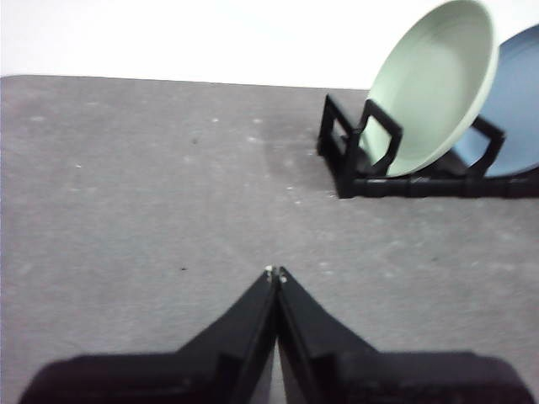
Is the rack at pixel (x=448, y=177) at a distance of more than 20 cm from the gripper's fingertips, in a straight line? (yes/no) Answer: yes
With respect to the image's vertical axis, is the rack at pixel (x=448, y=177) displaced down or up from the plate at pixel (x=433, y=82)? Answer: down
In terms of horizontal position, is the gripper to the right of the plate at pixel (x=433, y=82)? (yes/no) Answer: no
Is 27 cm forward too far, in the sense that the gripper's fingertips would go past the plate at pixel (x=433, y=82)? (yes/no) Answer: no
